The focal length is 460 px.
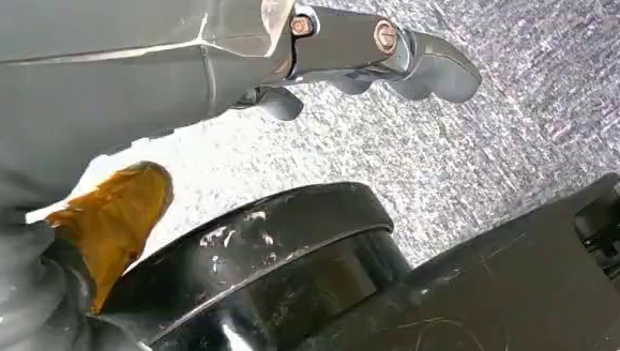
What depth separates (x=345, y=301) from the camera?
110mm

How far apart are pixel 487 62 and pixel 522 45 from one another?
4.3cm

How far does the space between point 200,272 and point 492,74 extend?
52.2 cm

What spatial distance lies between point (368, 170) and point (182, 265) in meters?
0.549

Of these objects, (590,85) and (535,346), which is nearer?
(535,346)

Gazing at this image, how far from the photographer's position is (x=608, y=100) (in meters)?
0.472

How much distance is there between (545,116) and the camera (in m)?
0.509

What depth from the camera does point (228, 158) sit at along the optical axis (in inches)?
31.32

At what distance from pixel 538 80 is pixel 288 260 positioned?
503 mm

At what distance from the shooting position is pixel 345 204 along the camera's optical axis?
0.417 ft

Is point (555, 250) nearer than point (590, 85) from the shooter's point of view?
Yes

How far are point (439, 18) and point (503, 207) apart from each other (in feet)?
0.823

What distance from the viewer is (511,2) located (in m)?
0.529

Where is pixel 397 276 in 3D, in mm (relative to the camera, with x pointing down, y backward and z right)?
(29, -128, 25)

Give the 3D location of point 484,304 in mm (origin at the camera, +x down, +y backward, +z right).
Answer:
(34, -115, 46)

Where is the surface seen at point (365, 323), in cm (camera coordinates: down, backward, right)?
(3.4, -10.3, 1.3)

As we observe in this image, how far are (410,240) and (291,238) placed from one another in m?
0.524

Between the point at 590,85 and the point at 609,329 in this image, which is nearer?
the point at 609,329

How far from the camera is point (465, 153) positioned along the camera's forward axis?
565 millimetres

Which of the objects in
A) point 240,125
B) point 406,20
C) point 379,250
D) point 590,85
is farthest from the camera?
point 240,125

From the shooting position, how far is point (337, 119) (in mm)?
670

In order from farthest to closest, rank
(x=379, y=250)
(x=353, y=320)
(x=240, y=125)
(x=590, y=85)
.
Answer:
1. (x=240, y=125)
2. (x=590, y=85)
3. (x=379, y=250)
4. (x=353, y=320)

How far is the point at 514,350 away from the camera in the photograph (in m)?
0.111
